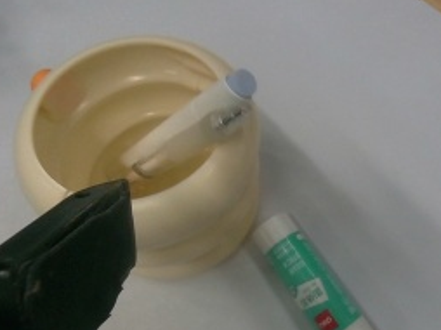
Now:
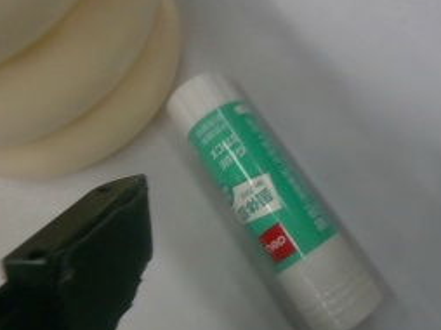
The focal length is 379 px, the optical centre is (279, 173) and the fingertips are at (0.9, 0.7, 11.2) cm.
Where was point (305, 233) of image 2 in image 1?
[343, 315]
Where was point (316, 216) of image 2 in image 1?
[349, 304]
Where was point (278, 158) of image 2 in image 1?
[324, 267]
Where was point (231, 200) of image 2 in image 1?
[295, 294]
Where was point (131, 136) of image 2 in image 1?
[231, 254]
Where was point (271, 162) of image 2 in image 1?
[320, 270]
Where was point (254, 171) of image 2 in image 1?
[310, 275]
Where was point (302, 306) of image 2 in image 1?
out of view
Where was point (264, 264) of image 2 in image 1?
out of view
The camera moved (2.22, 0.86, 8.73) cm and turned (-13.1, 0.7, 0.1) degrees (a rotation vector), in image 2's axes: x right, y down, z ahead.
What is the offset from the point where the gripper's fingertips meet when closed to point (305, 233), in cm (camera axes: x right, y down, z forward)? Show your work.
Same point in image 1: (343, 315)
Lens distortion: small
Without the rotation = (343, 315) rotated by (13.1, -0.7, -0.1) degrees = (335, 222)
Parallax in x = 335 − 305 = 30 px
Pixels from centre = 335 − 279 = 56 px
Depth = (focal length × move right − pixels from centre × move ahead) / parallax = (379 × 2.22 − 56 × 8.73) / 30 = (841.38 − 488.88) / 30 = 352.5 / 30 = 11.8 cm
Right of the camera = (x − centre x) × depth / focal length = (305 − 279) × 11.8 / 379 = 0.8 cm
Down from the camera = (y − centre y) × depth / focal length = (233 − 173) × 11.8 / 379 = 1.9 cm
From the fingertips = (right, down, depth) − fingertips = (0.8, 1.9, 11.8) − (0.9, 0.7, 11.2) = (-0.1, 1.2, 0.6) cm
If I closed now, would that point be between the fingertips? maybe
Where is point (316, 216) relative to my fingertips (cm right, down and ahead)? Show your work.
Same point in image 1: (349, 304)
Lens distortion: small
Without the rotation = (349, 304) rotated by (13.1, -0.7, -0.1) degrees = (341, 212)
Parallax in x = 341 − 316 = 25 px
Pixels from centre = 341 − 279 = 62 px
Depth = (focal length × move right − pixels from centre × move ahead) / parallax = (379 × 2.22 − 62 × 8.73) / 25 = (841.38 − 541.26) / 25 = 300.12 / 25 = 12.0 cm
Right of the camera = (x − centre x) × depth / focal length = (316 − 279) × 12.0 / 379 = 1.2 cm
Down from the camera = (y − centre y) × depth / focal length = (216 − 173) × 12.0 / 379 = 1.4 cm
From the fingertips = (right, down, depth) − fingertips = (1.2, 1.4, 12.0) − (0.9, 0.7, 11.2) = (0.3, 0.7, 0.8) cm
If I closed now, would that point be between the fingertips? maybe
